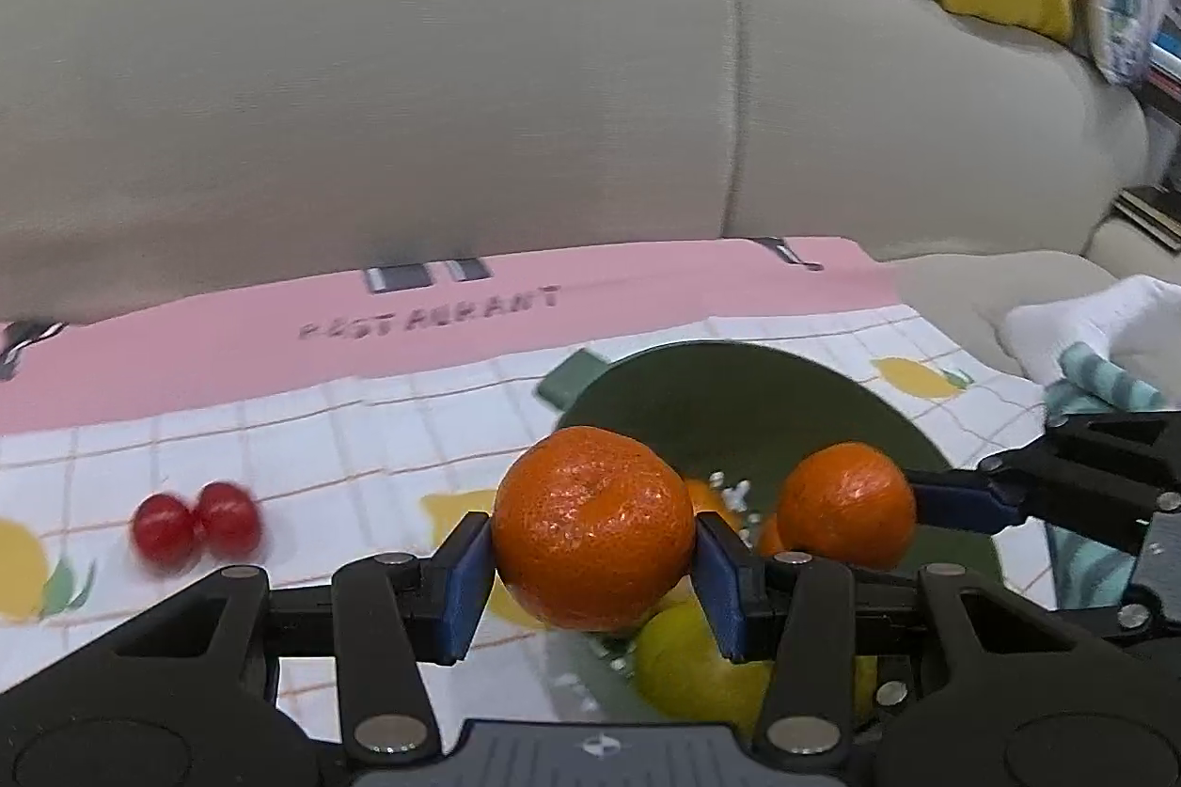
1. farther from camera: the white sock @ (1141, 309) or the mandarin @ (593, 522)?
The white sock
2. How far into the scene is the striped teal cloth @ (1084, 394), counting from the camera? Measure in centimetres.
41.6 cm
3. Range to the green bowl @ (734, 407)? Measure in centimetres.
33.2 cm
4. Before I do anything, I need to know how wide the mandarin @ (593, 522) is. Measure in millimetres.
41 mm
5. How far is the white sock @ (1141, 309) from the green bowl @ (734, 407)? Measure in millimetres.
472 mm
